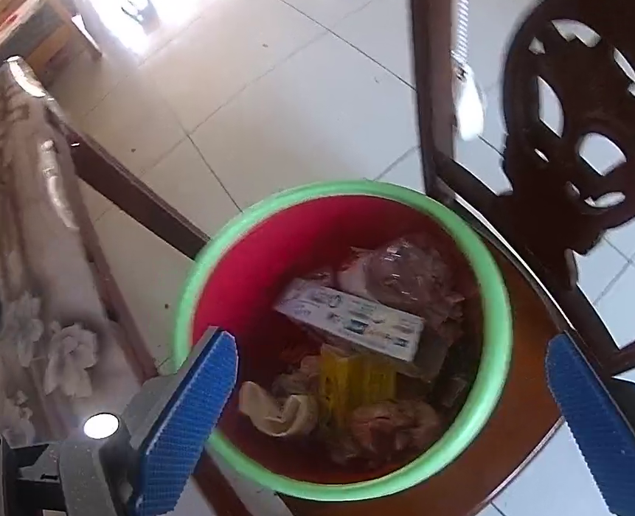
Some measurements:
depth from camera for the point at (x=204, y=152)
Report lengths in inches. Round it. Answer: Roughly 54 in from the viewpoint.
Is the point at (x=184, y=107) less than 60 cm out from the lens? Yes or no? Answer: no
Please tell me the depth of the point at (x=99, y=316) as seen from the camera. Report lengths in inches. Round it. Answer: Approximately 13 in.
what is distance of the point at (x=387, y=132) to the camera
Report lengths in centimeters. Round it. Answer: It's about 118 cm away.
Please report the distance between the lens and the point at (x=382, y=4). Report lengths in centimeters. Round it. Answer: Around 139 cm.
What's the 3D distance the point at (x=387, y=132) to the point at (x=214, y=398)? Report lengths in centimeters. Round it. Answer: Close to 116 cm.
